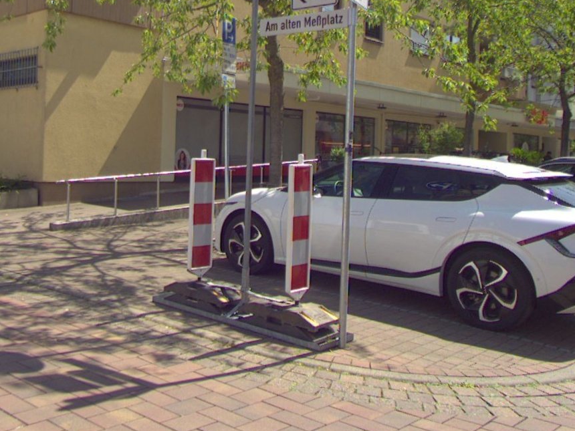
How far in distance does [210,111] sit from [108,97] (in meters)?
3.81

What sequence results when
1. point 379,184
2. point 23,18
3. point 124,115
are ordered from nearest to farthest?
point 379,184 < point 23,18 < point 124,115

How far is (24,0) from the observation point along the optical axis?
1408 cm

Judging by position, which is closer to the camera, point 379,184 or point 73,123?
point 379,184

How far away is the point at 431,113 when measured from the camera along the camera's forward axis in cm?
2786

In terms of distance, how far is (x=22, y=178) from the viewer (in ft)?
47.6

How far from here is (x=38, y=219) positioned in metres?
12.3

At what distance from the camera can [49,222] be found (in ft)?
38.5

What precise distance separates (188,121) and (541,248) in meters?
12.5

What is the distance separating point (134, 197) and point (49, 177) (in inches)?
96.5

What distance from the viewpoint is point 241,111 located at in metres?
19.4

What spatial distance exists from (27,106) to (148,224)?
14.6 feet

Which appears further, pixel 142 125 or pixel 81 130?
pixel 142 125

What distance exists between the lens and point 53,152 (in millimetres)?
14134

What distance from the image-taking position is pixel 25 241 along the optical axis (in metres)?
9.85

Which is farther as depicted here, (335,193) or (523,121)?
(523,121)

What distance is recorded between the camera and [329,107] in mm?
22546

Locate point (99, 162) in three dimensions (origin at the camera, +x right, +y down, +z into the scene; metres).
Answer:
(-4.38, -1.18, 15.16)

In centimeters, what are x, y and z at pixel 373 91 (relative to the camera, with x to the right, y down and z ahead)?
(255, -361, 2064)

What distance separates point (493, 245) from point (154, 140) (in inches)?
445

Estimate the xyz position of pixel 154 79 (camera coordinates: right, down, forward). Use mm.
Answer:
(-3318, -3300, 16343)

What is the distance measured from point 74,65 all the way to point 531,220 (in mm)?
10982

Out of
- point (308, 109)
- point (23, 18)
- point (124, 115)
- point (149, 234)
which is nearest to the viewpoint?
point (149, 234)
